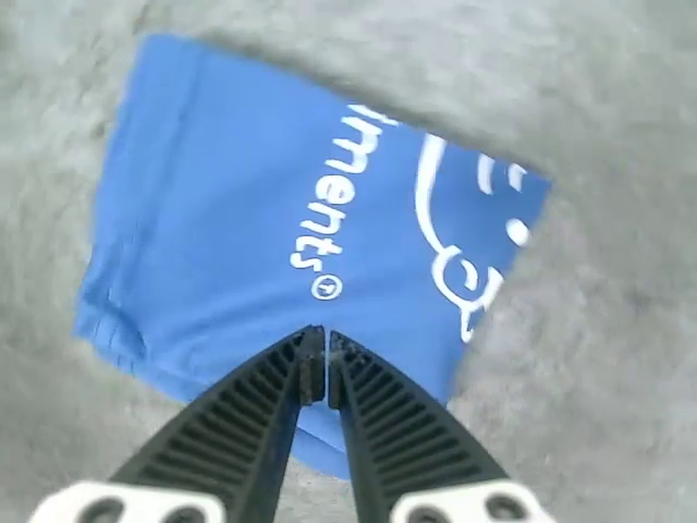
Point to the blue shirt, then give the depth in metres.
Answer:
(272, 218), 0.216 metres

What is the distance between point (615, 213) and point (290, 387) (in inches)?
7.43

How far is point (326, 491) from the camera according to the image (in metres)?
0.268

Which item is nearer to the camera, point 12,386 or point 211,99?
point 211,99

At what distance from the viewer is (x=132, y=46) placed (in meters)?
0.206

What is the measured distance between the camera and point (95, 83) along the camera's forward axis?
0.688ft

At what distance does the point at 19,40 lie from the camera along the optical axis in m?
0.204

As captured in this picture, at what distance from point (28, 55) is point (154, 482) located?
206 millimetres

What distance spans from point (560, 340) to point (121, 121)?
0.228m

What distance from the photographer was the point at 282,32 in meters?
0.206

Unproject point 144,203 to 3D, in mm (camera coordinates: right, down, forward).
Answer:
(-94, -26, 215)

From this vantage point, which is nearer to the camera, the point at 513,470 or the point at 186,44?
the point at 186,44

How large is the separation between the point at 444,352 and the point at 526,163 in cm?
9.3

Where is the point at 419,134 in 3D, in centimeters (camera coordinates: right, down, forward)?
(2.6, -5.4, 20.8)

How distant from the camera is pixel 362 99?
21.4cm

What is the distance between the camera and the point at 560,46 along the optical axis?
0.211 m

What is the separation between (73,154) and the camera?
21.7 cm
